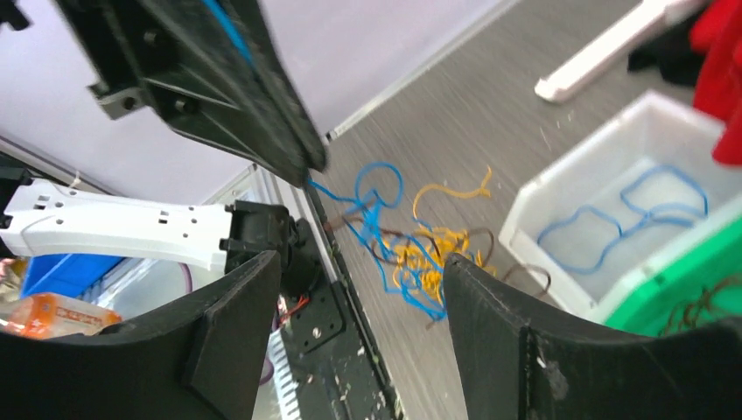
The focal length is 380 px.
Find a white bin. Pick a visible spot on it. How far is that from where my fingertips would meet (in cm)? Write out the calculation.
Where the fingertips would meet: at (358, 260), depth ≈ 14.9 cm
White bin: at (661, 135), depth ≈ 33.7 cm
Forward = object depth − fingertip depth = 33.7 − 14.9 = 18.8 cm
Right of the fingertips ≈ 26.8 cm
Down from the fingertips ≈ -9.0 cm
Straight-line distance = √(forward² + right² + down²) = √(18.8² + 26.8² + (-9.0)²) = 34.0 cm
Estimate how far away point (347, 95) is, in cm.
71.1
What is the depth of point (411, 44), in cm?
68.5
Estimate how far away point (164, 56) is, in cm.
15.1
